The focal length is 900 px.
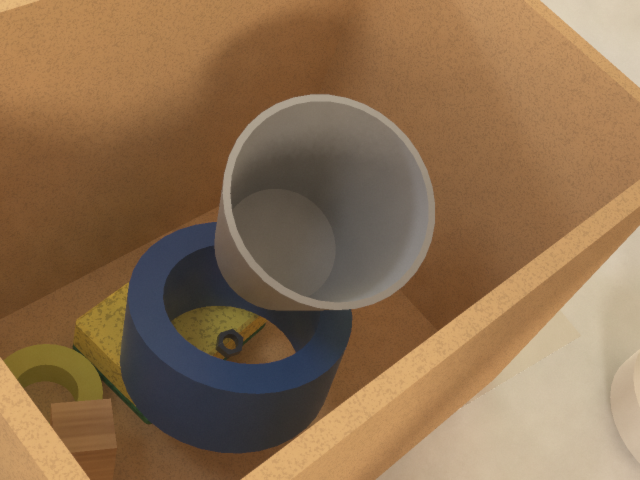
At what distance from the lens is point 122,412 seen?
18.74 inches

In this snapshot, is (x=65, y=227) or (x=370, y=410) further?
(x=65, y=227)

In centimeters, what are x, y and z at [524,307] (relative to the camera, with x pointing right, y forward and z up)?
(7.7, 34.1, -2.5)

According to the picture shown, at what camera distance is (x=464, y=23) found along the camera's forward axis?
445mm

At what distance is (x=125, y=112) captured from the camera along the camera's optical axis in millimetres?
420

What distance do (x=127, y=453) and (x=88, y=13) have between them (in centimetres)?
22.8

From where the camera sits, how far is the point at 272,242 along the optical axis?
17.32 inches

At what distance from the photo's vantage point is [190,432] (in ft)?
1.369

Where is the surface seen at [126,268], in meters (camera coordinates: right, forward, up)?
(-0.113, 0.527, -0.017)

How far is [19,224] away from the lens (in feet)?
1.410

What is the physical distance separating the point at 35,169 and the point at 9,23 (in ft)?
0.306

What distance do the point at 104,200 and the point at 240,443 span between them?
0.477ft

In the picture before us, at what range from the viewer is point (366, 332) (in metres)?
0.549

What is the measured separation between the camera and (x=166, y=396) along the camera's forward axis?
408 mm

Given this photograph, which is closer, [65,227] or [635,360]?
[65,227]

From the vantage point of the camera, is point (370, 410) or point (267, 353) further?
point (267, 353)

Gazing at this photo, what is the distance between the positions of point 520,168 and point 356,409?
0.229 m

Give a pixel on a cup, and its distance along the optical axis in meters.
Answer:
[322, 207], 0.449 meters
